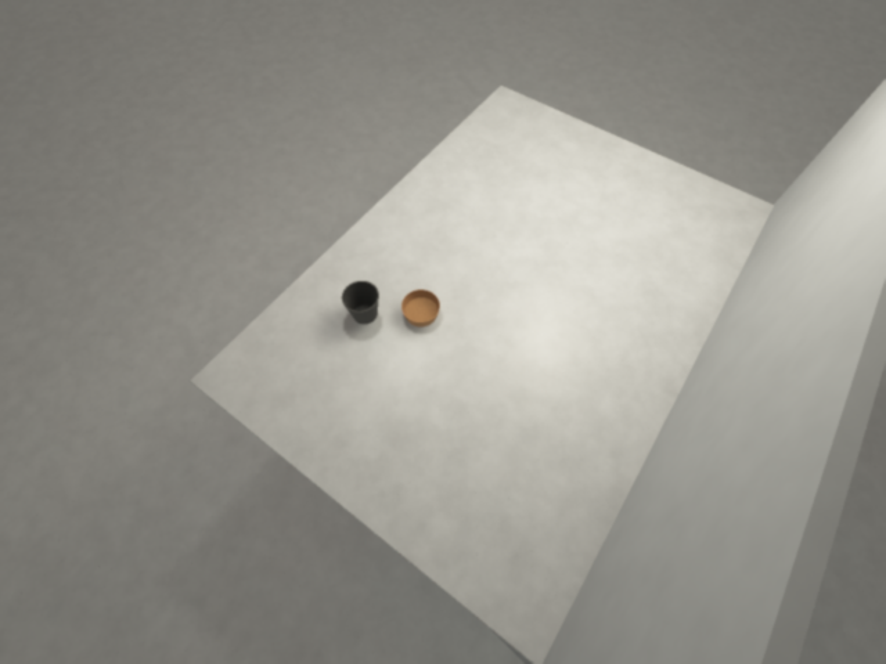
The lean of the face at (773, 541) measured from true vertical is 0°.
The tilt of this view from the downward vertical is 28°.
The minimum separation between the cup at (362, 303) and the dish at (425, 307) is 2.0 in.
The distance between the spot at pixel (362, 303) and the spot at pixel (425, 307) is 5.8 in.
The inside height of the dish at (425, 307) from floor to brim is 1.0 in.
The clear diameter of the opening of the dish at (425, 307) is 3.3 in.
